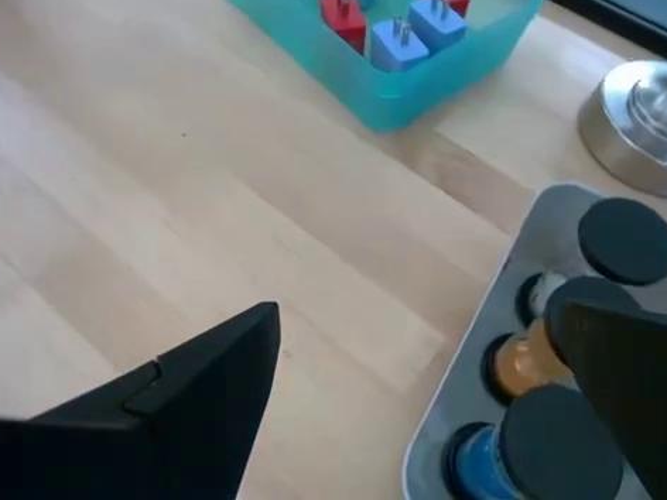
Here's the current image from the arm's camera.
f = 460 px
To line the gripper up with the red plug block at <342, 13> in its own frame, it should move 4.2 centimetres left and 9.9 centimetres up.
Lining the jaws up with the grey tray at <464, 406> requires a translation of 3.8 centimetres right and 13.1 centimetres down.
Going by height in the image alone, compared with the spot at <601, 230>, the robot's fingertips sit lower.
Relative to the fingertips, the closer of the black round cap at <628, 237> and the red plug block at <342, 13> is the black round cap.
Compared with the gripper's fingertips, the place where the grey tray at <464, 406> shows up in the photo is lower.
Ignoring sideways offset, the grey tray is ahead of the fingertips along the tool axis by 12.7 centimetres.
